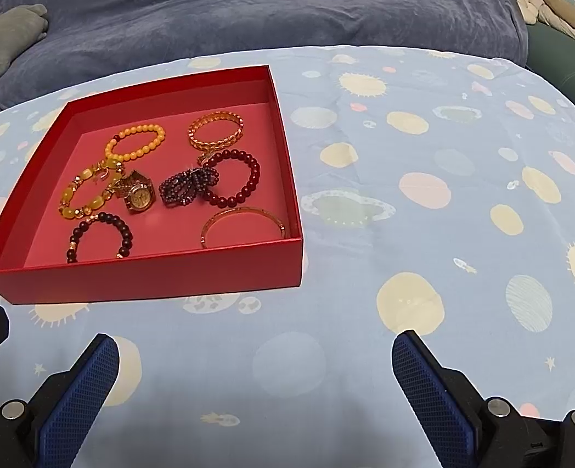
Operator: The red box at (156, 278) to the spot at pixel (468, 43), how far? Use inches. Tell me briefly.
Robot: Roughly 44.1 inches in a straight line.
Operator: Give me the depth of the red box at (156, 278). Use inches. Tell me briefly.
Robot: 7.7 inches from the camera.
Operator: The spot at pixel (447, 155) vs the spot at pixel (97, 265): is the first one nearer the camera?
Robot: no
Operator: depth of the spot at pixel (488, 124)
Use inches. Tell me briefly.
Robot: About 13.7 inches.
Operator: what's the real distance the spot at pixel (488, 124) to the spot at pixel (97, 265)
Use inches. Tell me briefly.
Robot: About 16.7 inches, straight-line.
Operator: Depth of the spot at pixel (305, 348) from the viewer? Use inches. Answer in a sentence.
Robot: The camera is 7.6 inches from the spot at pixel (305, 348).
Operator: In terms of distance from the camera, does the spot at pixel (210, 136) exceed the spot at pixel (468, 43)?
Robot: no
